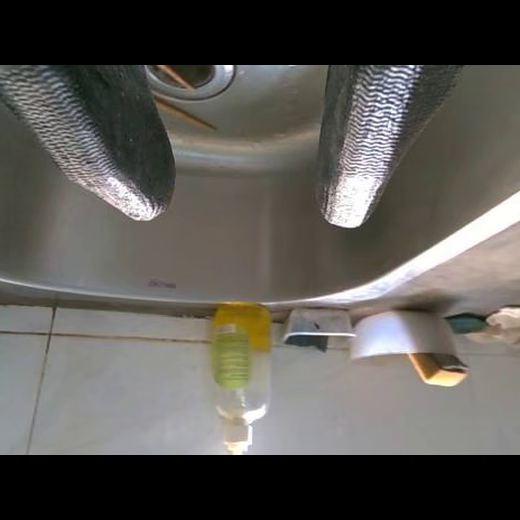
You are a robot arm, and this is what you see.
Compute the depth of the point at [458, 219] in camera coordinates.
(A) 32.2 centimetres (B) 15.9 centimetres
A
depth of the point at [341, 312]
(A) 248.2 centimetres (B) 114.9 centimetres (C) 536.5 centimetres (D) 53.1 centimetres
D
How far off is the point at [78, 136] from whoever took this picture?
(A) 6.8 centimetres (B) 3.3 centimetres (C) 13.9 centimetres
A
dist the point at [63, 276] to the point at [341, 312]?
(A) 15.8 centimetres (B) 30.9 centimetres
B
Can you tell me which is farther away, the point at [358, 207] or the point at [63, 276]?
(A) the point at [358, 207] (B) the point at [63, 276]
B
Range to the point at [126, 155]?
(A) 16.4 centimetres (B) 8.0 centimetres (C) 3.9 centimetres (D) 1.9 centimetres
B
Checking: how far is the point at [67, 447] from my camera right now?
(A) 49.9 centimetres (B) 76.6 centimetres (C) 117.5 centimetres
A
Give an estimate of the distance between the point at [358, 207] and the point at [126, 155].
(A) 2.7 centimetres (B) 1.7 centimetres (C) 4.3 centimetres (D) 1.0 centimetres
C
